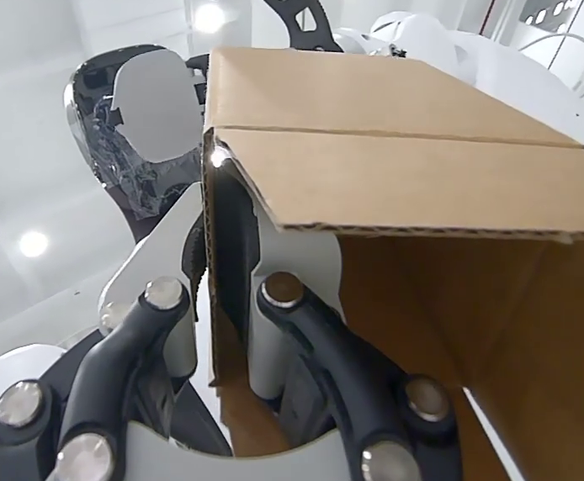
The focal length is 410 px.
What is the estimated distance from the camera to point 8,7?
3417mm

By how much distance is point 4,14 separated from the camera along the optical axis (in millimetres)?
3442

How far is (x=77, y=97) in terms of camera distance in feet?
1.449

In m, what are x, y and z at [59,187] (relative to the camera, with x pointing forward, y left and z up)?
(4.816, 3.007, 0.630)

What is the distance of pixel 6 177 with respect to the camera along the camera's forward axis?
439.9cm

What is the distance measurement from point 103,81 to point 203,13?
4.718 meters

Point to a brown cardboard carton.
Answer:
[484,286]

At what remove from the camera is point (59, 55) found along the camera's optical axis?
12.814 feet

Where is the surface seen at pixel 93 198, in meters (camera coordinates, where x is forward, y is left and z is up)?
(5.164, 2.716, 0.518)

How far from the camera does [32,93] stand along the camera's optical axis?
398.6cm

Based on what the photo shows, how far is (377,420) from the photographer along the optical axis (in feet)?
0.246

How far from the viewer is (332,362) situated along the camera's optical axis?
3.35 inches
